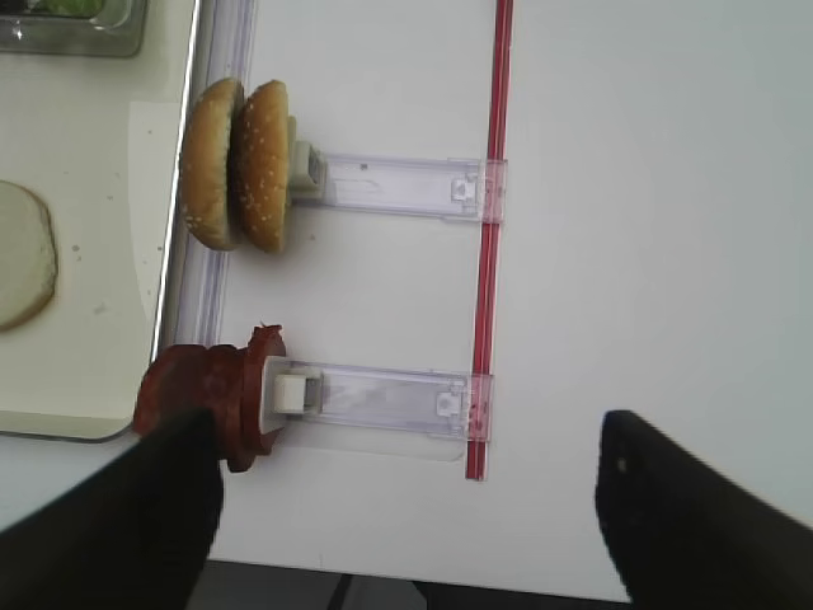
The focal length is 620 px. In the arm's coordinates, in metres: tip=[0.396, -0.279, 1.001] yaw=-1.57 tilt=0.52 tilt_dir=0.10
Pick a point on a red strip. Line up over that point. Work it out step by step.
Red strip: pixel (489, 238)
Going straight down, the gripper lands at: (429, 399)
Gap right in the image ≈ 0.036 m
Gap up in the image ≈ 0.097 m
Image right, in the arm's axes = (cos(yaw), sin(yaw)) = (cos(-1.57), sin(-1.57)) = (0.001, -1.000)
Image up, in the arm's axes = (-sin(yaw), cos(yaw)) = (1.000, 0.001)
Move = gap right × image right + gap up × image up = 0.036 × (0.001, -1.000) + 0.097 × (1.000, 0.001) = (0.097, -0.036) m
Goal = tip + move = (0.396, -0.279) + (0.097, -0.036) = (0.493, -0.315) m
Length of the move = √(0.097² + (-0.036)²) = 0.103 m
Already lined up (within 0.02 m)? 0.103 ≥ 0.02, so no
